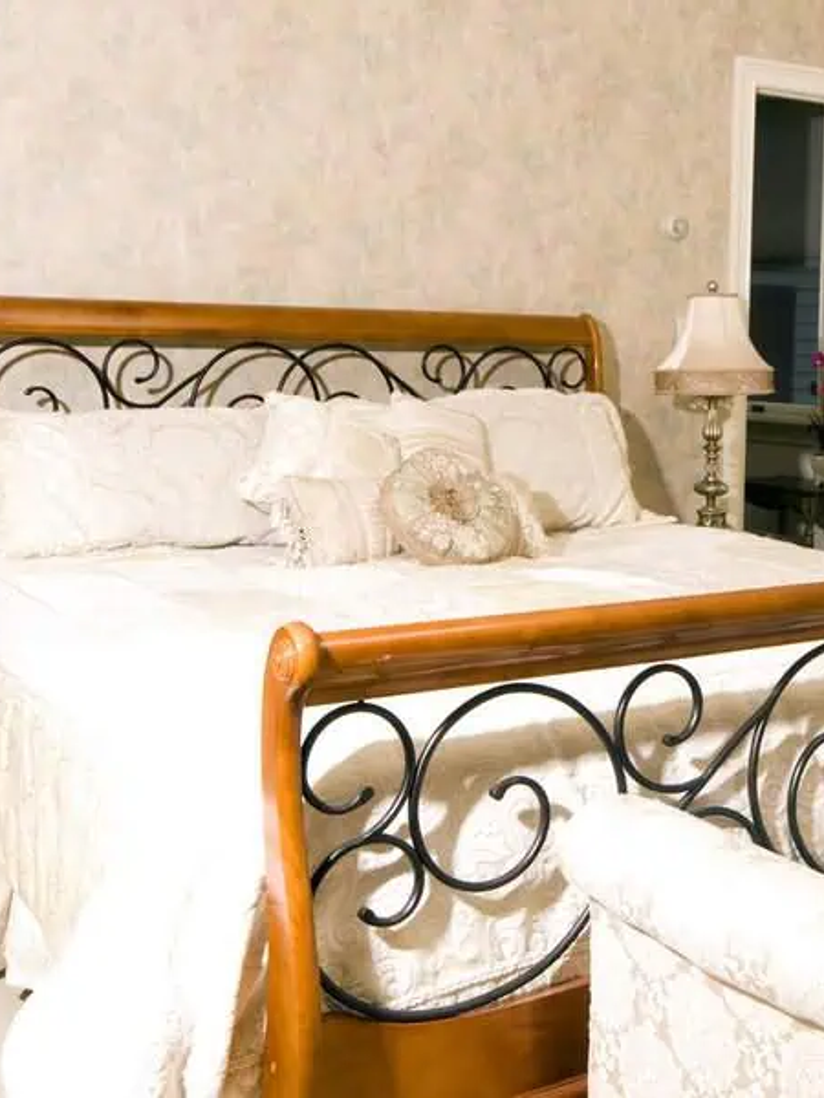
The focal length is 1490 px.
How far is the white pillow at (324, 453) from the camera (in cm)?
330.3
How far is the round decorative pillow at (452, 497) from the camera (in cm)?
304.3
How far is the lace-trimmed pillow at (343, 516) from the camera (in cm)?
307.8
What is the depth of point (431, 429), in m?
3.451
